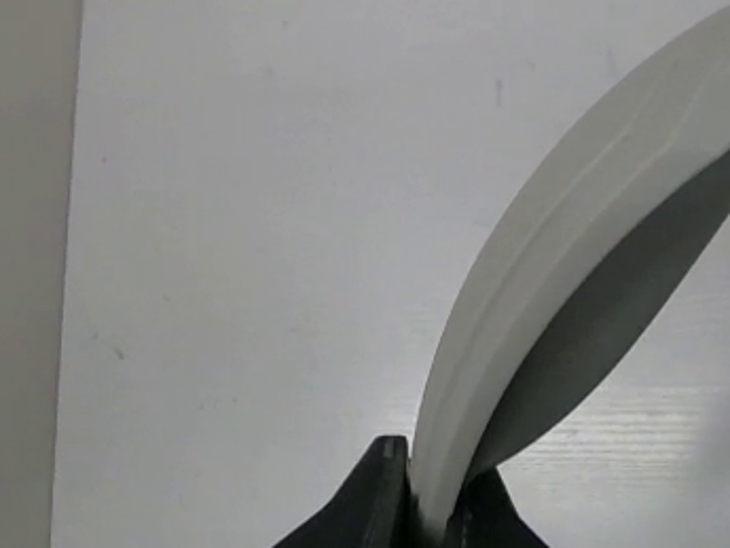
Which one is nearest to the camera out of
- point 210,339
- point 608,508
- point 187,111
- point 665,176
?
point 665,176

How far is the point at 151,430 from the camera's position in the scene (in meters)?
0.52

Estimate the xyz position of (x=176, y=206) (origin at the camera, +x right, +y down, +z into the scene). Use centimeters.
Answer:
(-11.8, -4.1, 55.4)

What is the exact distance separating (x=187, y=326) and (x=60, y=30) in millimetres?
232

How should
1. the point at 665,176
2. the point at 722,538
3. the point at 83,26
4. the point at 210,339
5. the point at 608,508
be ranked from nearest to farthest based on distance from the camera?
the point at 665,176 < the point at 722,538 < the point at 608,508 < the point at 210,339 < the point at 83,26

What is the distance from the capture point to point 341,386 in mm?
474

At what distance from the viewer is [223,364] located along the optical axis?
0.51m

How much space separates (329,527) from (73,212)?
53.0 cm

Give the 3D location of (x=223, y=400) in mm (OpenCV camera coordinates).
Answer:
(-84, 77, 505)

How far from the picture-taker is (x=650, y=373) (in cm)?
40.4

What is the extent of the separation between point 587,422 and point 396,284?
133 mm

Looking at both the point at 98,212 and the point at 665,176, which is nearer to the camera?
the point at 665,176

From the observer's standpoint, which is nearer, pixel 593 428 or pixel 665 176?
pixel 665 176

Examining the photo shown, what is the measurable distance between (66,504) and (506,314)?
0.50 m

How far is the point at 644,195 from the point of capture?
0.09 m

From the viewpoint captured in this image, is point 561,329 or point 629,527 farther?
point 629,527

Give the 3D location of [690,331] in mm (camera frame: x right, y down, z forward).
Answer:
(163, 28, 400)

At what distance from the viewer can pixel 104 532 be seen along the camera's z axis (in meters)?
0.52

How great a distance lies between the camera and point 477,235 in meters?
0.46

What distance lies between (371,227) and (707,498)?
23.8cm

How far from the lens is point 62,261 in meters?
0.58

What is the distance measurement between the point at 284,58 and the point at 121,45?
5.12 inches

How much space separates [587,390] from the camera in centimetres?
11.7
